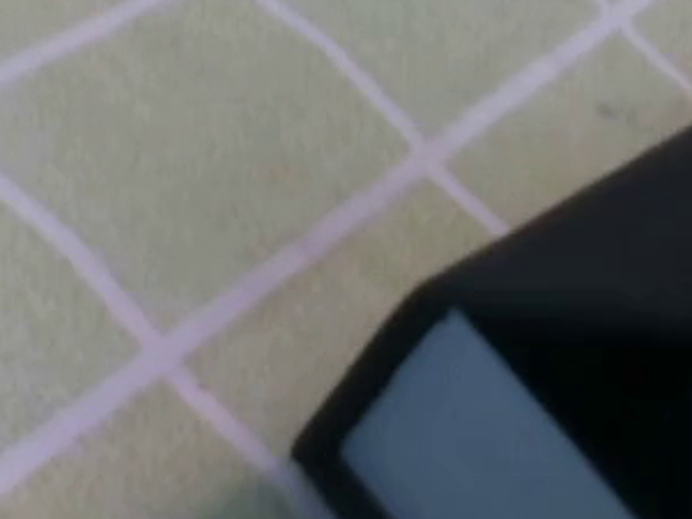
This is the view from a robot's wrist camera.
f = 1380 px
Input: Okay, point (633, 42) versus point (90, 357): which one's closer to the camera?
Output: Point (90, 357)
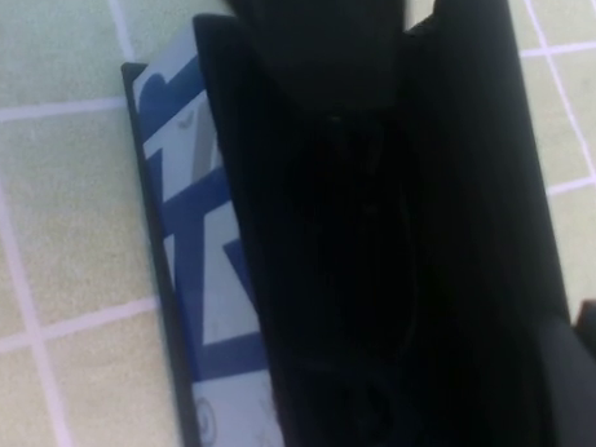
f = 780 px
Input: Okay, point (133, 45) versus point (595, 261): which one's closer to the camera?
Output: Point (133, 45)
